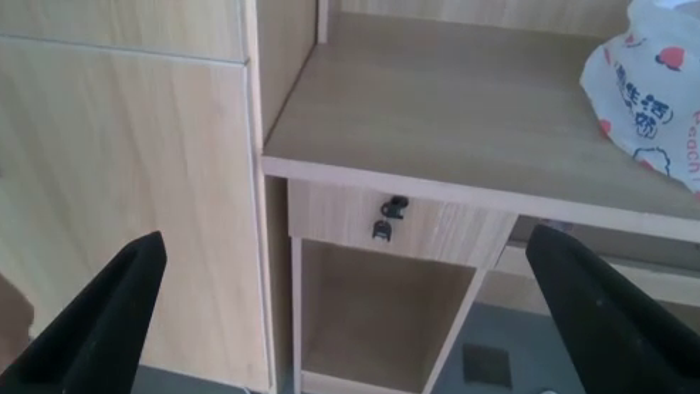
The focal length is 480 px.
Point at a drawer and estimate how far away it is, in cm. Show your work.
Position in the image: (453, 233)
Edge pixels: (290, 207), (505, 242)
Apparent size = √((505 − 290)² + (242 − 207)²) = 218 px
True size ≈ 27.2 cm
Depth = focal length × true size / apparent size = 480 × 27.2 / 218 = 59.9 cm
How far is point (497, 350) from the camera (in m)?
1.151
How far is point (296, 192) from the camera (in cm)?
59.5
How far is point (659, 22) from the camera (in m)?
0.508
